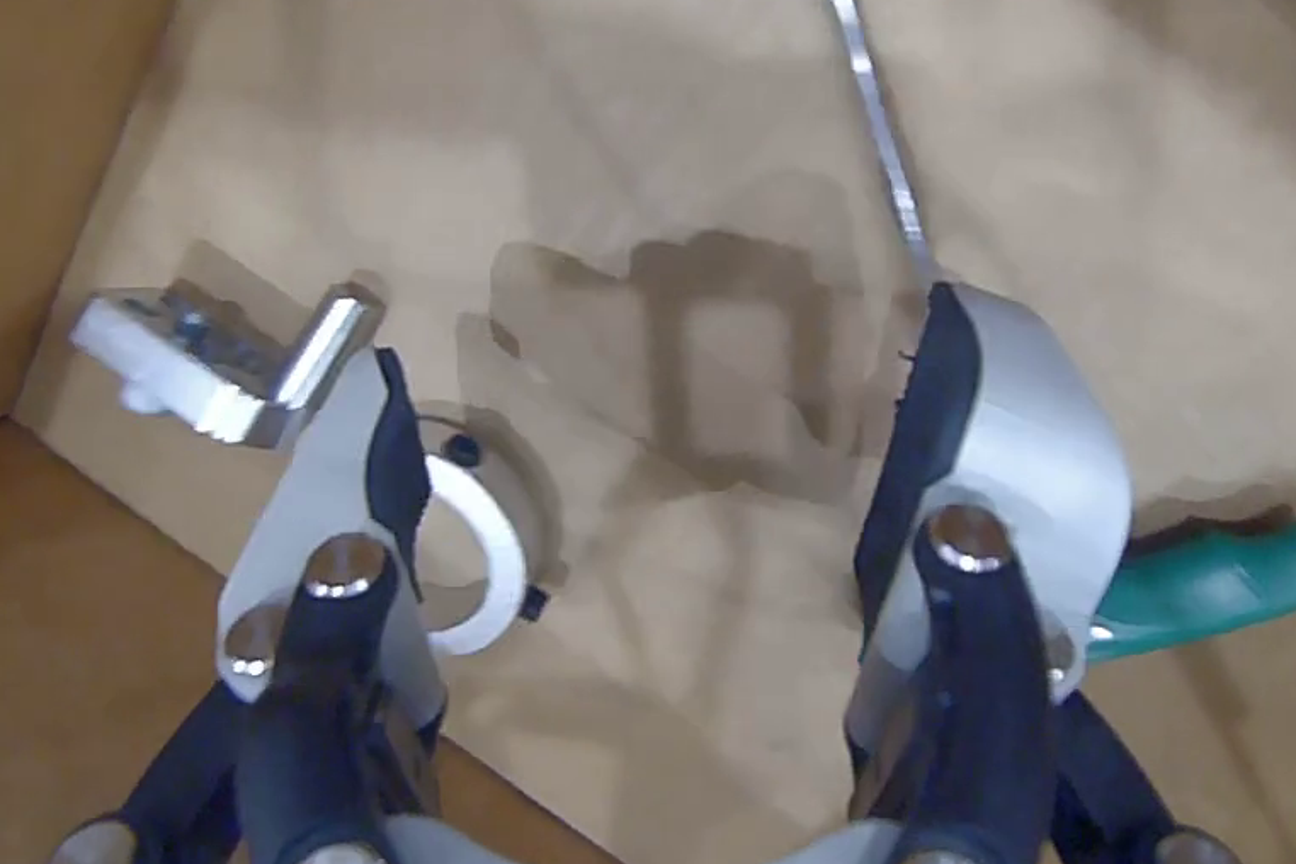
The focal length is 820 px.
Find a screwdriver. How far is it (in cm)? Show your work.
Pixel: (1211, 585)
Endpoints: (1237, 531), (1258, 622)
Size in the image = √((1258 - 1237)² + (622 - 531)²) = 93 px
Actual size ≈ 1.5 cm
Distance from the camera = focal length · actual size / size in the image = 820 · 1.5 / 93 = 13.2 cm
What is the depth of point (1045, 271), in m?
0.133
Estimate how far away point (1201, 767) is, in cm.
15.9
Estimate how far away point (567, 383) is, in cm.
15.7
